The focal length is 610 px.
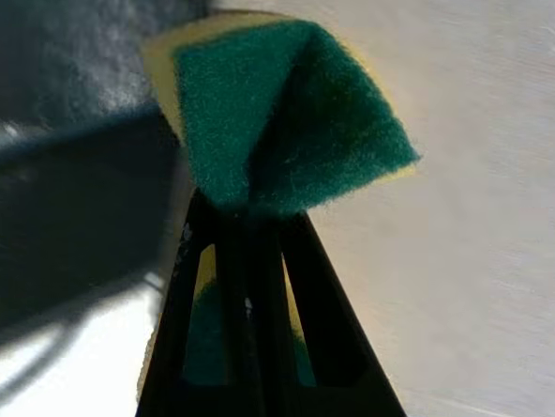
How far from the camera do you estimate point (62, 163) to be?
37.5 centimetres

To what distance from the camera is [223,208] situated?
0.11m

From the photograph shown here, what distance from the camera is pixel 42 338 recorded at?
0.23 metres

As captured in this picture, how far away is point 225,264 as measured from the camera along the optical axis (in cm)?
10.4

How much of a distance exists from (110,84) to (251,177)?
35.9 cm

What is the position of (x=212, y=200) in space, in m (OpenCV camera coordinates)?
(-0.012, -0.002, 0.111)

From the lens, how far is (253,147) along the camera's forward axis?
0.11 metres

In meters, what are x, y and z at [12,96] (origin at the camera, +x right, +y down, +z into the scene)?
(-0.179, -0.076, 0.392)

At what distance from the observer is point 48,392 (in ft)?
0.76

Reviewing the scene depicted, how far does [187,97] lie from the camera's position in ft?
0.36

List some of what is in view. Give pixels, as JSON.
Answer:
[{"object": "sponge", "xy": [273, 113]}, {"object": "board", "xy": [527, 160]}]

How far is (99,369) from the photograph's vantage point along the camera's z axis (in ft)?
0.81
